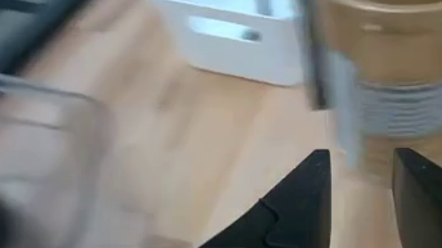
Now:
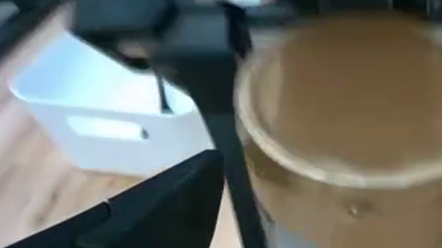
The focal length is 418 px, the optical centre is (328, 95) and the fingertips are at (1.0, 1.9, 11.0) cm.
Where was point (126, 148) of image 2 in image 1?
[235, 48]
